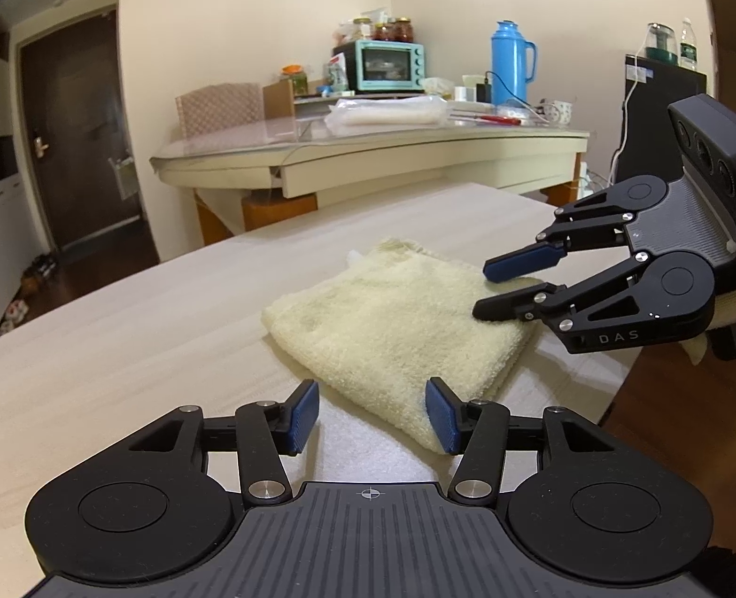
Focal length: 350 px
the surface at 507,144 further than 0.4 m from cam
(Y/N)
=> Y
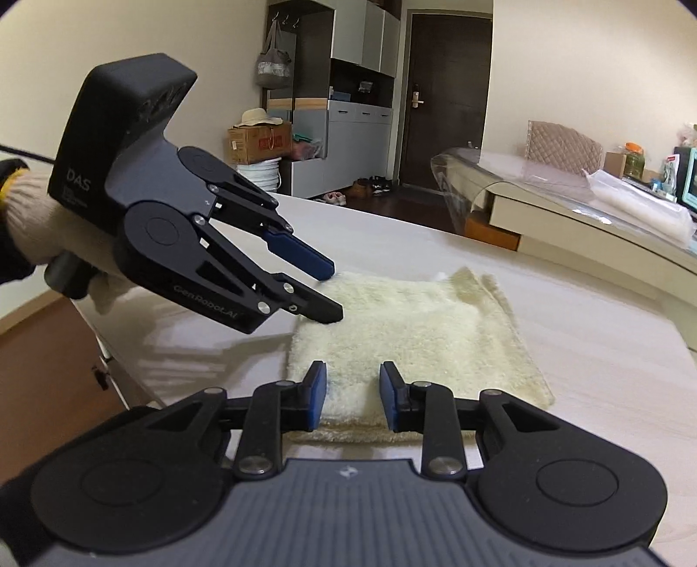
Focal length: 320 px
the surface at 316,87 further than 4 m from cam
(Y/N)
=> N
